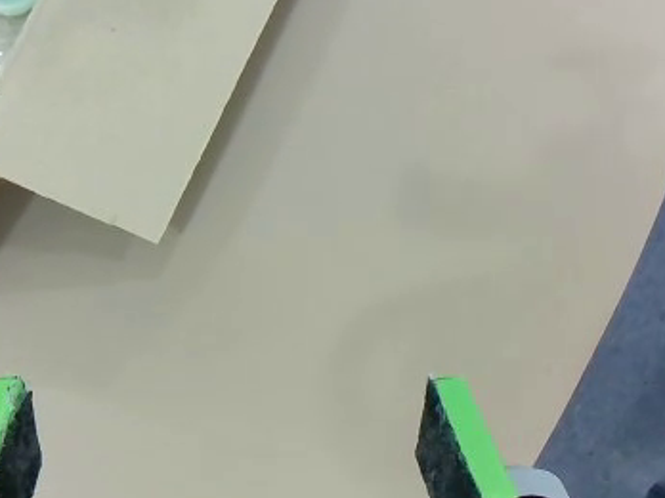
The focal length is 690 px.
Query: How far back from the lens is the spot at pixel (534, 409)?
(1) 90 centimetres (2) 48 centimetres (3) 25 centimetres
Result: (2) 48 centimetres
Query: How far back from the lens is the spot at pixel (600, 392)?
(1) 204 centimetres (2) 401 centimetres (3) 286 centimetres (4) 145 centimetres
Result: (4) 145 centimetres
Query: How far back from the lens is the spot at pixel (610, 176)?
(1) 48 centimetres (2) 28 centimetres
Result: (1) 48 centimetres
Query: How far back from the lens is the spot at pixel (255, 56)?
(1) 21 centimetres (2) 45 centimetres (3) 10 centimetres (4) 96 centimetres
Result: (2) 45 centimetres
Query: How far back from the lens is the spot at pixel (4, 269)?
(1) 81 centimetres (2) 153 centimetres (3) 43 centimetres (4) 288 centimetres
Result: (3) 43 centimetres
